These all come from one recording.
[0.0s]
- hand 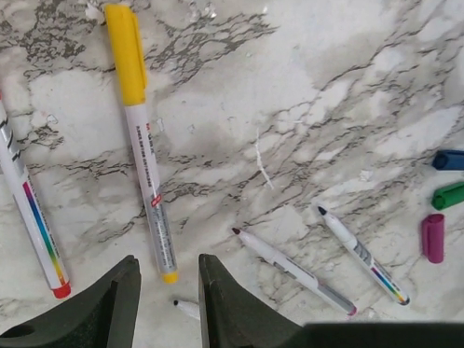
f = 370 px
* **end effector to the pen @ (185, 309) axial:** 0.7 inches
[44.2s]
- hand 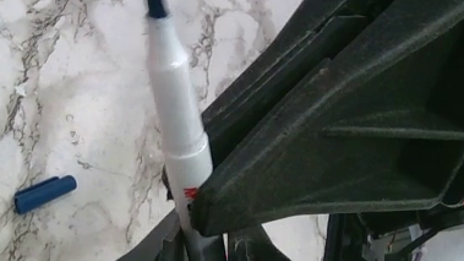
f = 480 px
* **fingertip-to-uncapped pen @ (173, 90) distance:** 2.6 inches
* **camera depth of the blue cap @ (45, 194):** 11.8 inches
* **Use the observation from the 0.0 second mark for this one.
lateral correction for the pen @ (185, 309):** right 0.3 inches
